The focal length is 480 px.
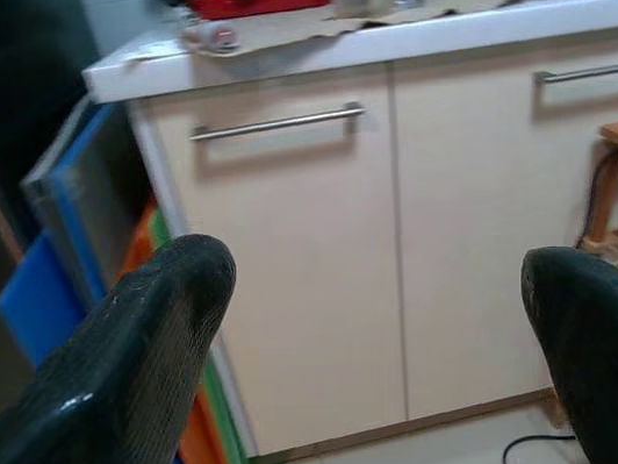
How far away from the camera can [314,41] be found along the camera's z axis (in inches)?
20.07

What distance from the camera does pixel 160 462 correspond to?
75 millimetres

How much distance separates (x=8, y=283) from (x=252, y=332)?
0.329 m

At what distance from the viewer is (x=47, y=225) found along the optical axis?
1.547ft

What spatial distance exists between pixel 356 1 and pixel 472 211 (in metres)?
0.321

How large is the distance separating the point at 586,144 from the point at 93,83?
624mm

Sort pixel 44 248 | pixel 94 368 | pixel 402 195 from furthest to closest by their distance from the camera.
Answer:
1. pixel 402 195
2. pixel 44 248
3. pixel 94 368

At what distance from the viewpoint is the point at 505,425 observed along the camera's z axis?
91.9cm

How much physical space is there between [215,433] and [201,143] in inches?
18.06

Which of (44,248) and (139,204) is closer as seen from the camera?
(44,248)

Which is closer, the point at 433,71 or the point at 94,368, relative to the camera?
the point at 94,368

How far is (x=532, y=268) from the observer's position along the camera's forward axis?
9.3 cm

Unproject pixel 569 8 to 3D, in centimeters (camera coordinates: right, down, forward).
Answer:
(31.0, -26.5, 53.0)

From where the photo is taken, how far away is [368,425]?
2.836ft

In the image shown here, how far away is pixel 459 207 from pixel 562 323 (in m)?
0.596

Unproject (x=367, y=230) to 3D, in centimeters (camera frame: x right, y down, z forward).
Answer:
(8.2, -0.2, 65.0)

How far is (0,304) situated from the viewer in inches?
16.81

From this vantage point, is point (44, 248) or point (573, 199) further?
point (573, 199)

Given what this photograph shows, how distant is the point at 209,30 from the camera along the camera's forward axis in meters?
0.492

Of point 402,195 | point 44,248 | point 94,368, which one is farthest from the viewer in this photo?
point 402,195

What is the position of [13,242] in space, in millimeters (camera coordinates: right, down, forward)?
(-286, 10, 473)

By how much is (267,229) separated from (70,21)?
528 mm

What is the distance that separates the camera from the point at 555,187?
65.8 cm
